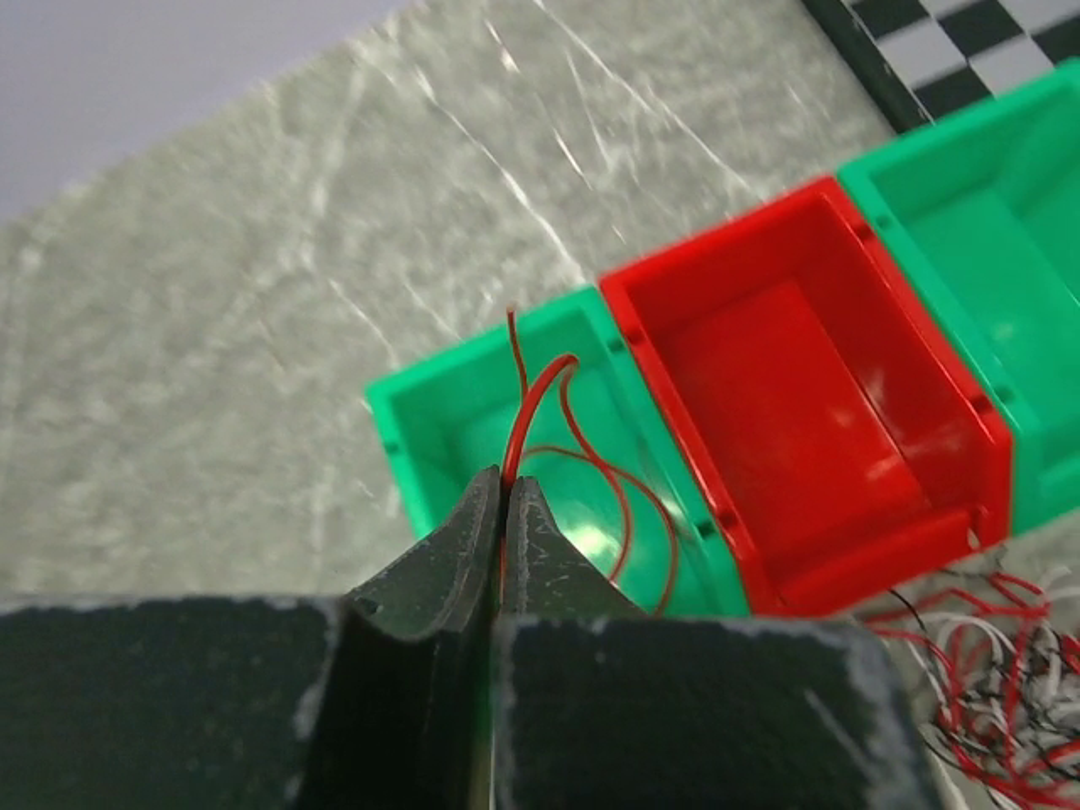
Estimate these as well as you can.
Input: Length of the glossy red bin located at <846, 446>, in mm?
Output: ~179 mm.
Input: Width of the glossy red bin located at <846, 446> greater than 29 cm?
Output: No.
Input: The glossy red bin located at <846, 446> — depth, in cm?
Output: ~34.3 cm.
